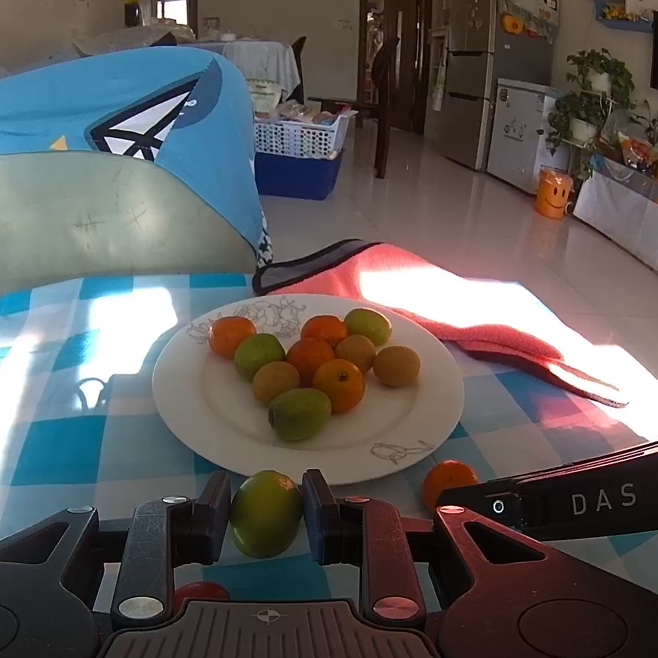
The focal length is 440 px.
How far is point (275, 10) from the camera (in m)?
3.313
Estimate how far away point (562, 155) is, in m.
1.957
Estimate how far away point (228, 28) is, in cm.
341.9
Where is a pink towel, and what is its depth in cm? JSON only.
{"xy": [500, 322], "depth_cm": 33.0}
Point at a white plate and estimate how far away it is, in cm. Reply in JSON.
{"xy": [209, 406], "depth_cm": 26.7}
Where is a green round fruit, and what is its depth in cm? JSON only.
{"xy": [364, 322], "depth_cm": 31.2}
